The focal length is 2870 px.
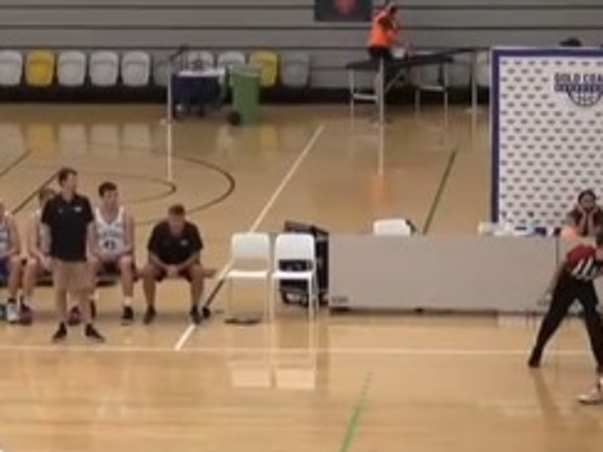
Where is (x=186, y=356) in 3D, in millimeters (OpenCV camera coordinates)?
(-1080, 1232, 26954)

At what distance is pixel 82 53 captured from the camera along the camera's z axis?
46.2m

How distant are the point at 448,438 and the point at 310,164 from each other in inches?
609

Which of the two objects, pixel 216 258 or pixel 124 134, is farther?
pixel 124 134

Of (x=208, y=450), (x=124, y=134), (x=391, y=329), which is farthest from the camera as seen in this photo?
(x=124, y=134)

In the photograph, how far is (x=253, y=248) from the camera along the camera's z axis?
94.6 ft

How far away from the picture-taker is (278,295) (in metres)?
29.8

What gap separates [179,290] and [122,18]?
53.8 feet

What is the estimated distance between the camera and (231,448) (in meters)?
23.4

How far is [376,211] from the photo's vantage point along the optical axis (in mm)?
34454

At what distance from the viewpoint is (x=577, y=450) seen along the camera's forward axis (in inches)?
916

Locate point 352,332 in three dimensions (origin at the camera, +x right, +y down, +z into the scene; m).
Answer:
(0.50, 1.04, 28.22)

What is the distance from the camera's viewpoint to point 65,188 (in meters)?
27.6

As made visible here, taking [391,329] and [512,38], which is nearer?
[391,329]

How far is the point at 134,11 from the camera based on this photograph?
1814 inches

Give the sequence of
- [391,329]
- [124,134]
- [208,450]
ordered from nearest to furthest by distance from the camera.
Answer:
1. [208,450]
2. [391,329]
3. [124,134]

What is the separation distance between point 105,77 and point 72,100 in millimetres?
662

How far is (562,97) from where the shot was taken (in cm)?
2991

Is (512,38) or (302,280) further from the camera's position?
(512,38)

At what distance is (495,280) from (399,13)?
667 inches

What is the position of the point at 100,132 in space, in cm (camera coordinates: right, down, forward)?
(-301, -140, 4282)

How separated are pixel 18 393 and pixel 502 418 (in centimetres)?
433

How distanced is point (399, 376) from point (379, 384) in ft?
1.19
